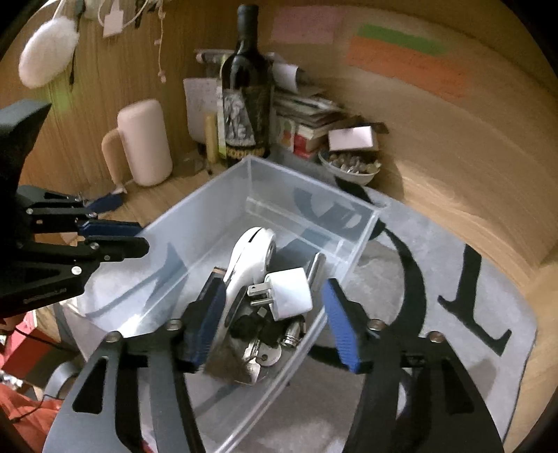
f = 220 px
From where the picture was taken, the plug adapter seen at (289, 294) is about 16 cm away.
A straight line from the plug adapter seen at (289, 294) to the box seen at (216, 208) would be 13 cm long.
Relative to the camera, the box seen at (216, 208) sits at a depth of 24 cm.
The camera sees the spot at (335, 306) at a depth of 10 cm.
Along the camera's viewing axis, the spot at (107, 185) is 30 cm out.
